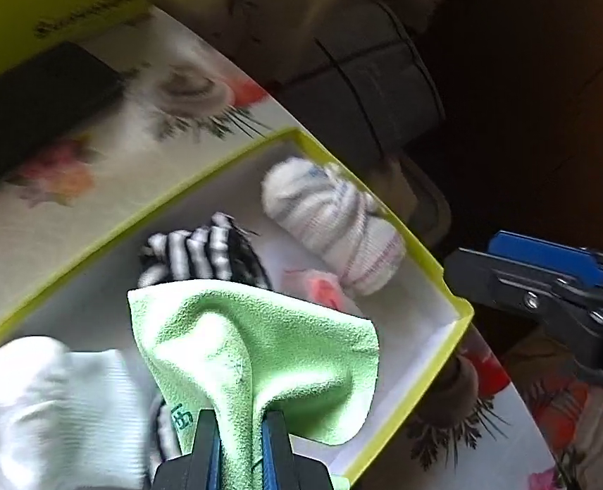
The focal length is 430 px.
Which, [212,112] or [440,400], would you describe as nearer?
[440,400]

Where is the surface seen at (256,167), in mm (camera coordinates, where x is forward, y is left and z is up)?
(249, 25, 45)

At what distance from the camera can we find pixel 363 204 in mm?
226

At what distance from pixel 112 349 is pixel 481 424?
0.226 metres

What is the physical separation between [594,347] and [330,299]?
0.420ft

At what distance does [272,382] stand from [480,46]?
0.817m

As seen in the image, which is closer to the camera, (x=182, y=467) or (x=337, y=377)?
(x=182, y=467)

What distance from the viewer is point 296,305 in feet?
0.422

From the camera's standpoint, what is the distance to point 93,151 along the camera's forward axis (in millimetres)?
240

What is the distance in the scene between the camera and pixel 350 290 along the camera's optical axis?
238mm

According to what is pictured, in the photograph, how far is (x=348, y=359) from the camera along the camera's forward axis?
13.0cm

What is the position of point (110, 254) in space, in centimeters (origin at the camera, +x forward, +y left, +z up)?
(18.9, 8.8, -0.3)

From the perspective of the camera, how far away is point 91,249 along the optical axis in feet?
0.584

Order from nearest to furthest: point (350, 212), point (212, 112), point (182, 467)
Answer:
point (182, 467), point (350, 212), point (212, 112)

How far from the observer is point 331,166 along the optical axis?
238 mm

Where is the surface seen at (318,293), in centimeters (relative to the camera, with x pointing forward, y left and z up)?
(20.6, -0.8, -2.3)

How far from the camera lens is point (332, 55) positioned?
22.50 inches

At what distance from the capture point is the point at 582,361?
10.0cm

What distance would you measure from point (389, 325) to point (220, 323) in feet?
0.474

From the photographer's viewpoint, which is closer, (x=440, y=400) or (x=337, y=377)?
(x=337, y=377)

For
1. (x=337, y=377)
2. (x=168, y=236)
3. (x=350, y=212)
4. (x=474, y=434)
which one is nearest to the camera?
(x=337, y=377)

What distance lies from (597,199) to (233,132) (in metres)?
0.797

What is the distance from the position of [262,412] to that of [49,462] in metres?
0.085
